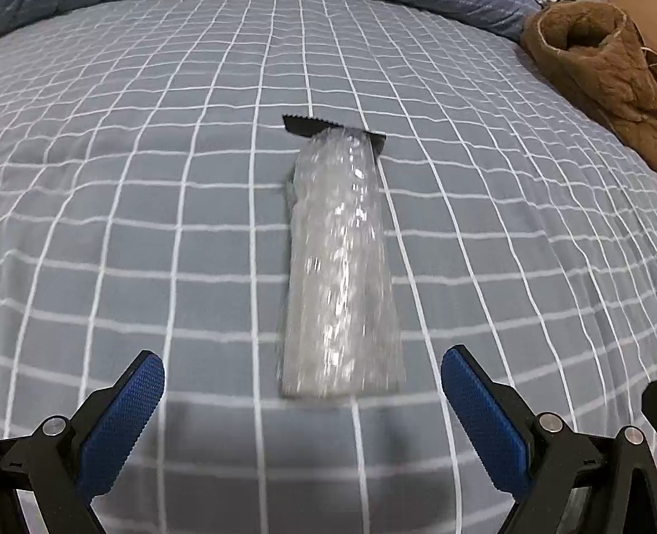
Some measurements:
The depth of the grey checked bed at (80, 229) is 7.6 in.
In the real scene, the grey checked bed at (80, 229) and the spot at (206, 485) are separated by 7.2 in, point to point.
The distance separating the spot at (156, 207) and the spot at (260, 374) is roughly 5.3 in.
By my estimate, the spot at (489, 170) is 11.7 in from the camera.
